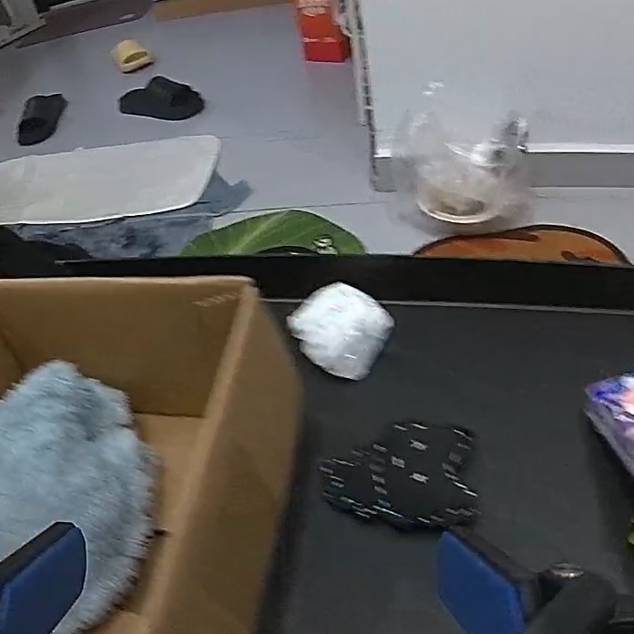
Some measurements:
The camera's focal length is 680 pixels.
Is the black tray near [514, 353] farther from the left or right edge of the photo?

left

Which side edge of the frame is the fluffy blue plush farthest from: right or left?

right

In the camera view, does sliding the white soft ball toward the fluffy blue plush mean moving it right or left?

left

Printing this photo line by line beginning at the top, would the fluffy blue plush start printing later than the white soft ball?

yes

